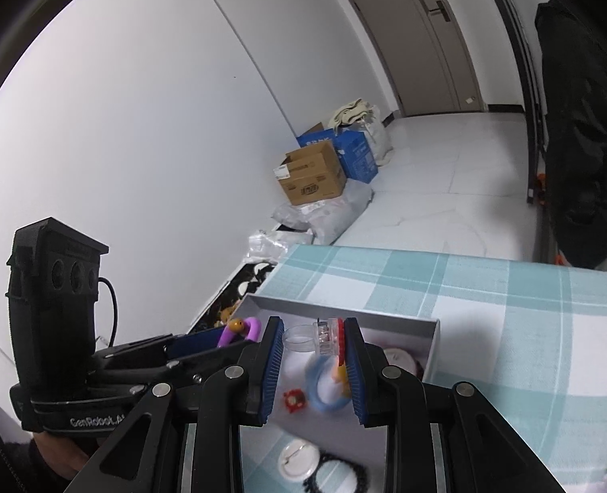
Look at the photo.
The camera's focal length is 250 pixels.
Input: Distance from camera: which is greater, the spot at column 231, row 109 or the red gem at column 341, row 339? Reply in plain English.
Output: As for the spot at column 231, row 109 and the red gem at column 341, row 339, the farther away is the spot at column 231, row 109.
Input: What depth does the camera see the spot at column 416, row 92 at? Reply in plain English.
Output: From the lens, the spot at column 416, row 92 is about 71.0 inches away.
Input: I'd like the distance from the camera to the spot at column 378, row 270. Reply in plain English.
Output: Measured from the camera, the spot at column 378, row 270 is 10.6 inches away.
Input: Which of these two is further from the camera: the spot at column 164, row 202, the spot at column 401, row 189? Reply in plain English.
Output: Comparing the spot at column 401, row 189 and the spot at column 164, row 202, the more distant object is the spot at column 401, row 189.
